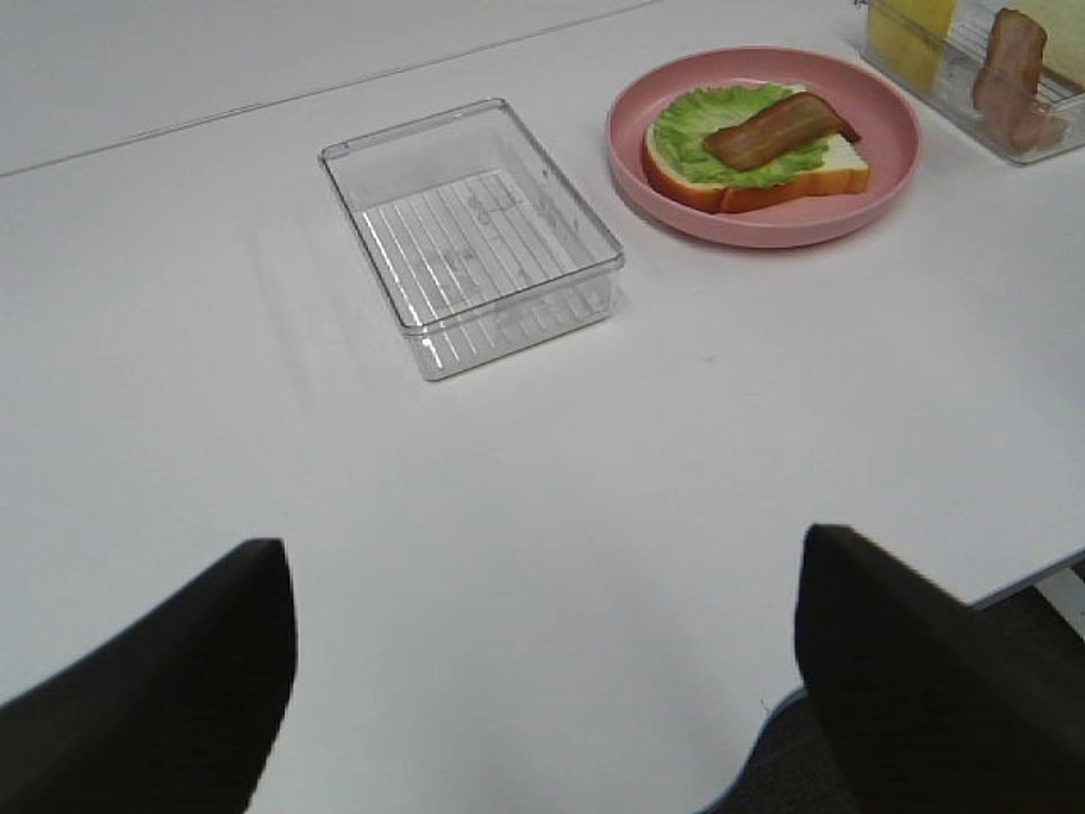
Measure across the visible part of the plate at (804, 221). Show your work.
Real span ≈ 20.3 cm
Edge pixels: (609, 146), (919, 146)
Apparent span = 919 - 609 = 310 px
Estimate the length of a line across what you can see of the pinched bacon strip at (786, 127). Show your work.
Real span ≈ 9.1 cm
Edge pixels: (706, 149), (836, 114)
Apparent span = √((836 - 706)² + (149 - 114)²) = 135 px
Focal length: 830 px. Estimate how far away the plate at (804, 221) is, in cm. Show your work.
Distance from the camera = focal length × real span / apparent span = 830 × 20.3 / 310 = 54.4 cm
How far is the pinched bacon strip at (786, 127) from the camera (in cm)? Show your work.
Distance from the camera = focal length × real span / apparent span = 830 × 9.1 / 135 = 55.9 cm
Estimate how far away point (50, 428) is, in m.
0.468
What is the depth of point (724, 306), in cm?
50.4
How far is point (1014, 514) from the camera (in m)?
0.401
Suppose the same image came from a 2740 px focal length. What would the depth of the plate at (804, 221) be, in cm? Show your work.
Distance from the camera = focal length × real span / apparent span = 2740 × 20.3 / 310 = 179.4 cm
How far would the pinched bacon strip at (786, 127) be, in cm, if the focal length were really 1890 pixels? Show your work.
Distance from the camera = focal length × real span / apparent span = 1890 × 9.1 / 135 = 127.4 cm
